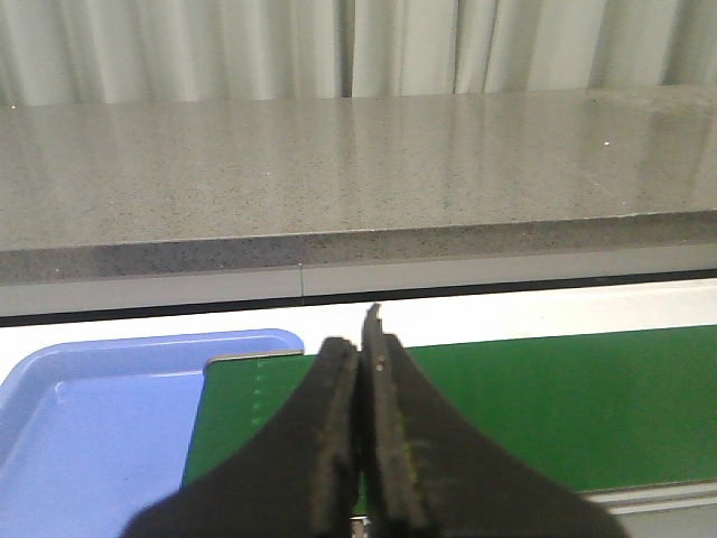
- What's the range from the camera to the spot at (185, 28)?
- 42.4in.
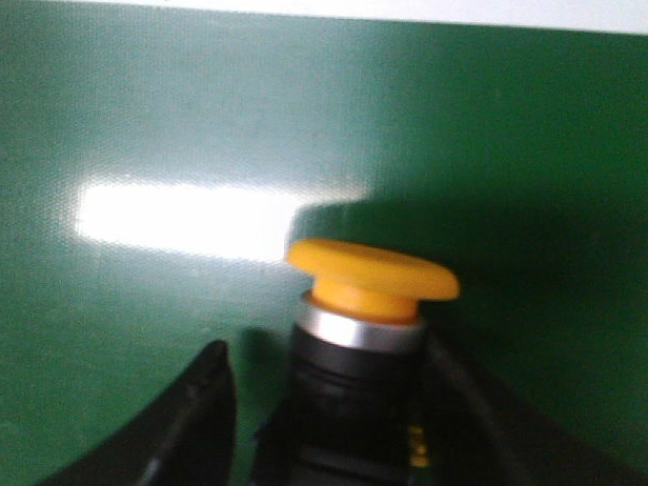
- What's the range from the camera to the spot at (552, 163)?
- 5.1in.
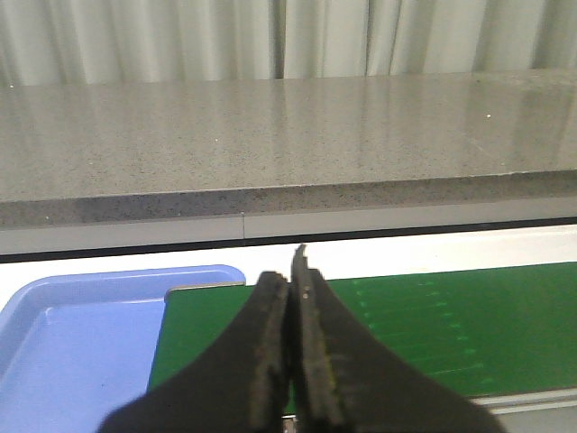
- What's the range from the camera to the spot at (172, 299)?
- 17.1in.
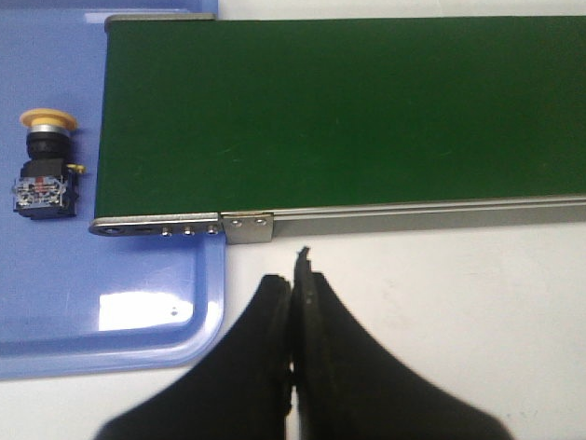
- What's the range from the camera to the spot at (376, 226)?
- 13.5in.
